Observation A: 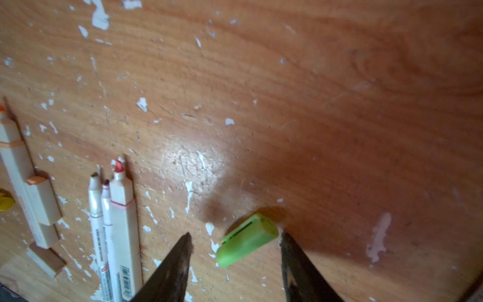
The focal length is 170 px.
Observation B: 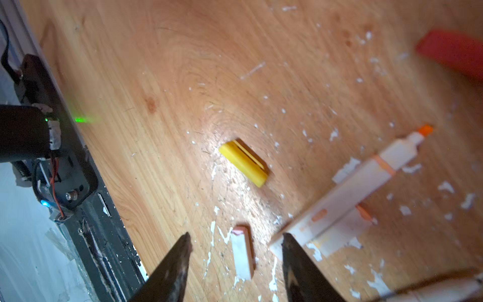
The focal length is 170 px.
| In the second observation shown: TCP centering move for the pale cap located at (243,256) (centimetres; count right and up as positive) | +0.7, -4.8 |
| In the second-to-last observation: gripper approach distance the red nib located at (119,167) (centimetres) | 2.7 |
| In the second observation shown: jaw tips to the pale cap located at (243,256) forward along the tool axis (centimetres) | 2.3 |
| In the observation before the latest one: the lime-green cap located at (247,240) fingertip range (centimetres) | 0.8 |
